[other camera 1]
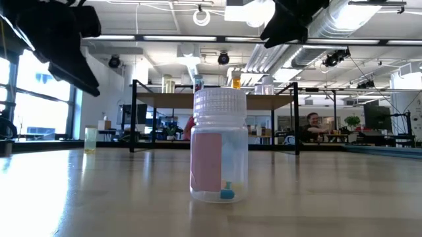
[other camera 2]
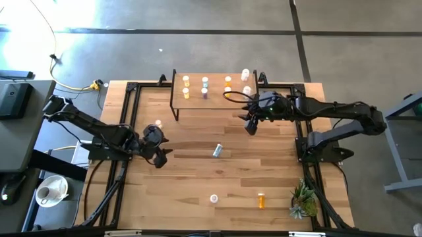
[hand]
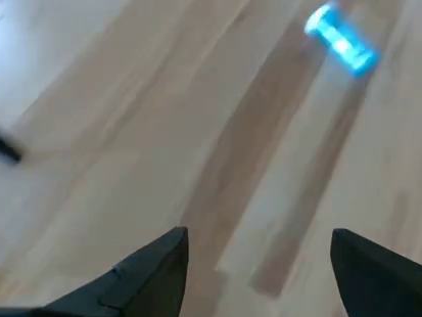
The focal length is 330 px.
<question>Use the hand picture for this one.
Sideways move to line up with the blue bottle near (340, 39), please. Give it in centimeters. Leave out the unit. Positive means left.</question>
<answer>-7.6</answer>
